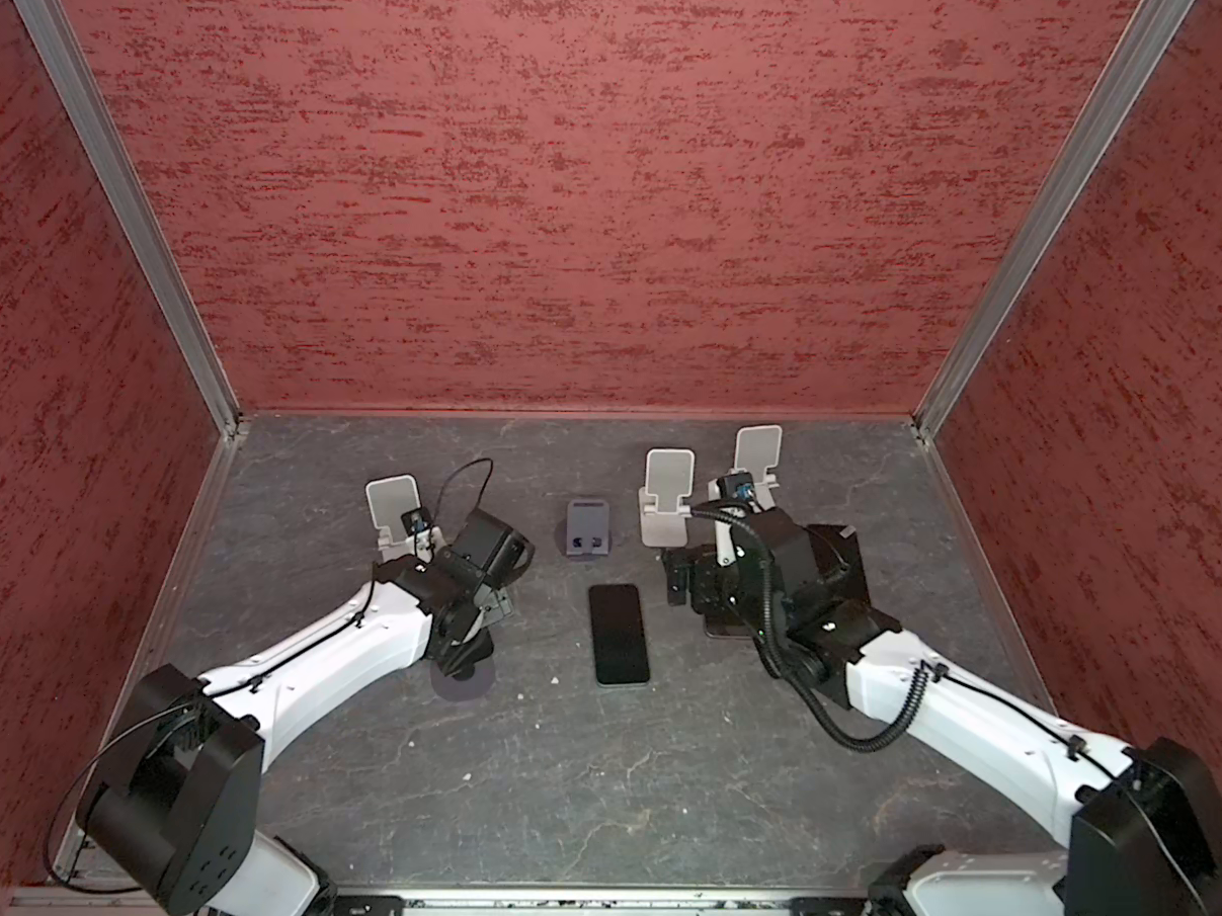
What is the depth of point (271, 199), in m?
0.968
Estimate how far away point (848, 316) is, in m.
1.108
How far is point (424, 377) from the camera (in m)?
1.209
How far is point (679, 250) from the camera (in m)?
1.014
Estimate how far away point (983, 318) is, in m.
1.084
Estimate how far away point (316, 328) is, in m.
1.130
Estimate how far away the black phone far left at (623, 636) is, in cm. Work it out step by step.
Actual size ≈ 12.6 cm
Endpoints: (623, 591), (623, 682)
Size in pixels = 682 − 591 = 91 px
Focal length ≈ 730 px
Depth = focal length × actual size ÷ size in pixels = 730 × 12.6 ÷ 91 = 101.1 cm
